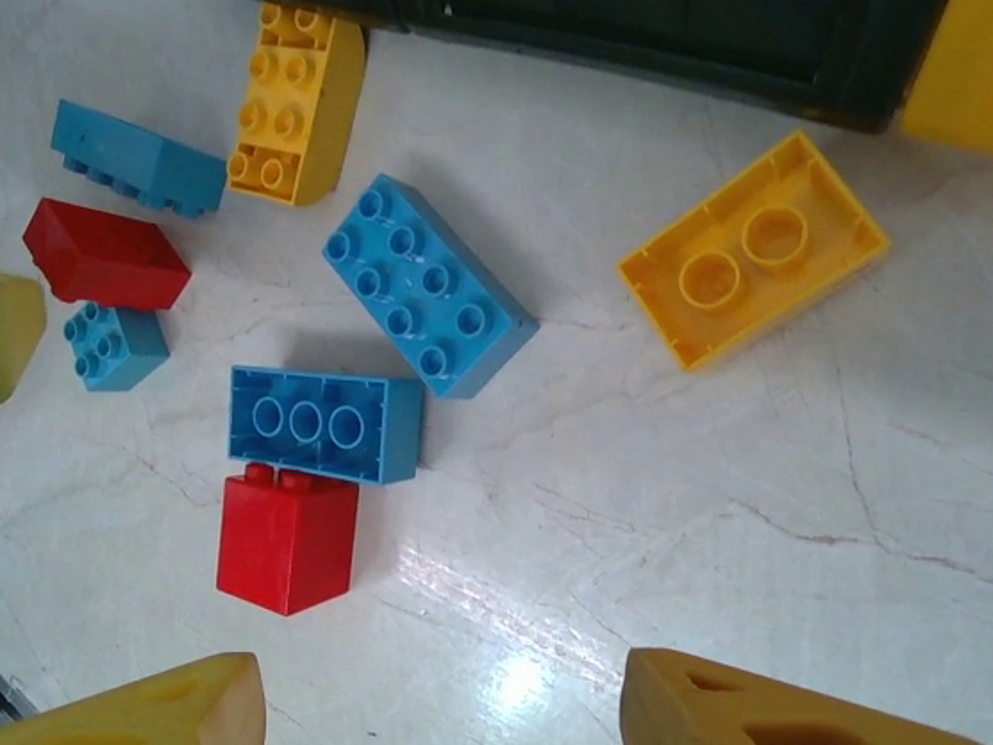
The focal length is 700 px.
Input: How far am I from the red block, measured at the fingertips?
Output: Approximately 13.0cm
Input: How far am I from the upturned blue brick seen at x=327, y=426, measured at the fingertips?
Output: Approximately 13.6cm
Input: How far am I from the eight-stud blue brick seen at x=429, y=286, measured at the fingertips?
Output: Approximately 12.9cm
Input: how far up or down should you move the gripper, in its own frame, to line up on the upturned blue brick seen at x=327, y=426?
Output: 2.5cm down
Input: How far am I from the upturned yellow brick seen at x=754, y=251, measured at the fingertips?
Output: Approximately 12.1cm
